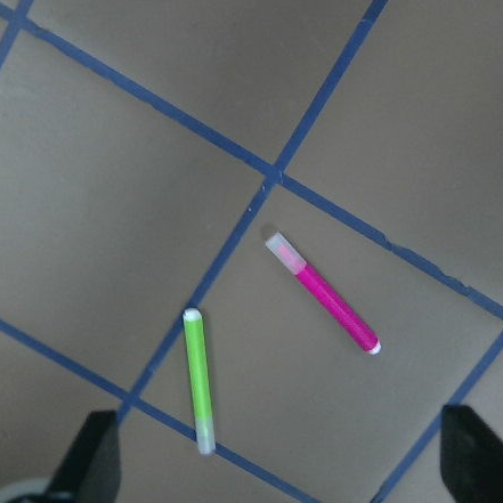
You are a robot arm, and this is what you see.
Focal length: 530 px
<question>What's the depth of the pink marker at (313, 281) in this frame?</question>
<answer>437 mm.</answer>
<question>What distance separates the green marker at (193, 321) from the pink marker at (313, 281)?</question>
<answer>Straight line: 105 mm.</answer>
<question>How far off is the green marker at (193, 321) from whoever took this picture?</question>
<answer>It's about 446 mm away.</answer>
